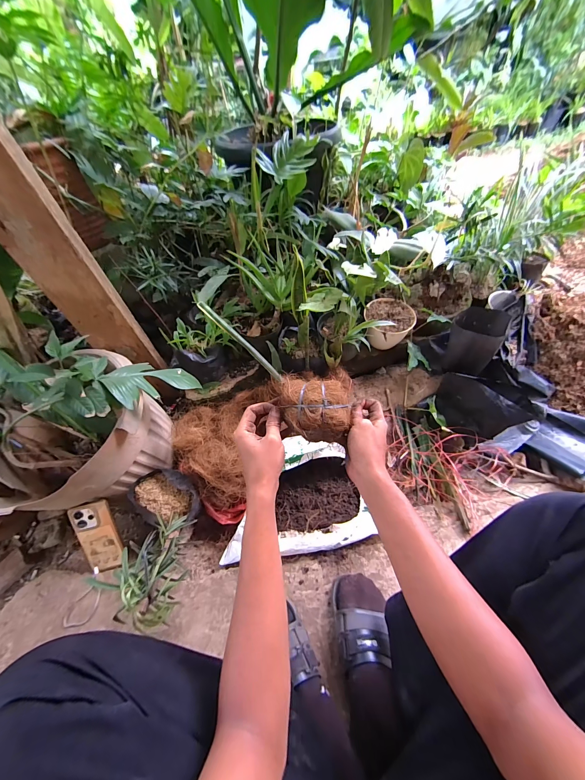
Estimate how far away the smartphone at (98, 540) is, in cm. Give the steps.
Edge pixels: (85, 504), (109, 570)
Physical size across the view: about 15.4 cm
Apparent size = sqrt((109 - 85)^2 + (570 - 504)^2) = 70 px
Focal length: about 290 px
Distance = focal length * physical size / apparent size = 290 * 15.4 / 70 = 63.8 cm
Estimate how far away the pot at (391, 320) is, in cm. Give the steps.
Edge pixels: (364, 315), (416, 315)
Physical size across the view: about 16.2 cm
Apparent size = 416 - 364 = 52 px
Distance = focal length * physical size / apparent size = 290 * 16.2 / 52 = 90.3 cm
